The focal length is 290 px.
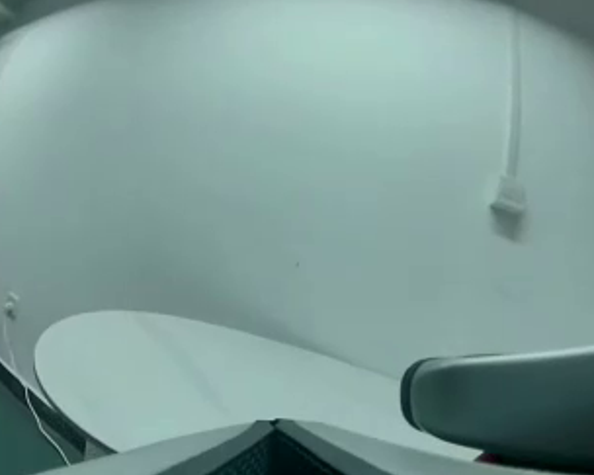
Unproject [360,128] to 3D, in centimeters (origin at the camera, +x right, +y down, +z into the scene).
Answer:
(19.3, -33.6, 88.1)

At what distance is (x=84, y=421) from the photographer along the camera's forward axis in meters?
0.19

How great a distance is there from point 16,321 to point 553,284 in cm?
207.7

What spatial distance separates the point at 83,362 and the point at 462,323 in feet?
2.77

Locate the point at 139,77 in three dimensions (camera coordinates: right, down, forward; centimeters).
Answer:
(-65.2, -70.1, 110.2)

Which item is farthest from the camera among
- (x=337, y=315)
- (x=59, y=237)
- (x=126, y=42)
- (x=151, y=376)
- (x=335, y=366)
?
(x=126, y=42)

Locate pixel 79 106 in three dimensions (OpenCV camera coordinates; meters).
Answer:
(-1.002, -0.648, 1.148)

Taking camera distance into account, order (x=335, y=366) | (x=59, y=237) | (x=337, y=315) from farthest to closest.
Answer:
(x=59, y=237) > (x=337, y=315) > (x=335, y=366)

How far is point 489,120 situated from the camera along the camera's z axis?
2.697ft

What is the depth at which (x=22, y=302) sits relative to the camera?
1002mm

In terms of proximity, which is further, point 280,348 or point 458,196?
point 458,196

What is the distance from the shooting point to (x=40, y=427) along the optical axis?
81.4cm

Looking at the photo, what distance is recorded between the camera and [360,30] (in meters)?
0.96

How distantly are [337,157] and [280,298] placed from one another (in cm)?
44.8

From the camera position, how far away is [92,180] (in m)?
1.04

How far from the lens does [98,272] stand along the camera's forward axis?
0.95 m

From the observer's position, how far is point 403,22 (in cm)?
94.2

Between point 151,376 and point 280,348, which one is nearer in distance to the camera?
point 151,376

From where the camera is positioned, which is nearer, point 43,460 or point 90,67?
point 43,460

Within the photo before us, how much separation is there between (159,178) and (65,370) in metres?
0.83

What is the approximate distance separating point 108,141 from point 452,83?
1276mm

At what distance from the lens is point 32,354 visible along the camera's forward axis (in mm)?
943

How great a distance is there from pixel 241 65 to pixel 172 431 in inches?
44.63
